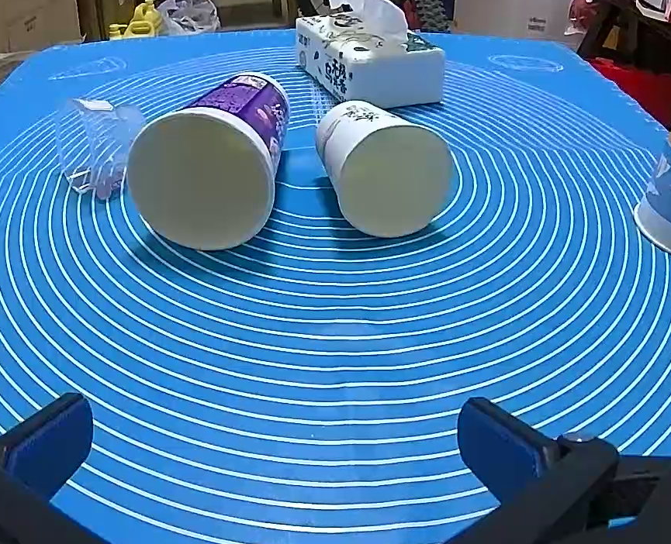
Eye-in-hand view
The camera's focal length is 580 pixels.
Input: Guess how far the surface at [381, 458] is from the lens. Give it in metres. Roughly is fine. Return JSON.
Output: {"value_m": 0.22}
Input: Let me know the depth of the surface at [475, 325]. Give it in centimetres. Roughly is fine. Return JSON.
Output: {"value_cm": 28}
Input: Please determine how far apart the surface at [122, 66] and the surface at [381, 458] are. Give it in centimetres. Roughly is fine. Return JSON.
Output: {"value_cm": 51}
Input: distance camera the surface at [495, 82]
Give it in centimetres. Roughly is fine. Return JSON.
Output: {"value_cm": 55}
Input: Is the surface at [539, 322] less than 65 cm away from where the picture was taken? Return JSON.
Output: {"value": true}
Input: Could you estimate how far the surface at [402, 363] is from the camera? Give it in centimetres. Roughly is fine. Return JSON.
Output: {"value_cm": 26}
